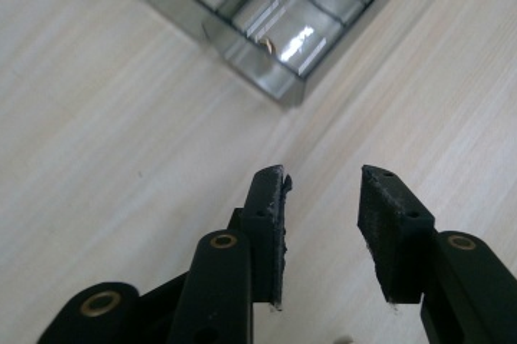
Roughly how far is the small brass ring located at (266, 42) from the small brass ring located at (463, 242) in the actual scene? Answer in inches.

5.7

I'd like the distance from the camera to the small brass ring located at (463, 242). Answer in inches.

3.5

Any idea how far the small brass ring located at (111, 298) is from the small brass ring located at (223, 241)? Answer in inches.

1.2

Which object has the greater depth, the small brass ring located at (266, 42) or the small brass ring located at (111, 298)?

small brass ring located at (266, 42)

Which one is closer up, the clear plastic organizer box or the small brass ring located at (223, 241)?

small brass ring

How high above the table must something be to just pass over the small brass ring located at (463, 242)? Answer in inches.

3.1

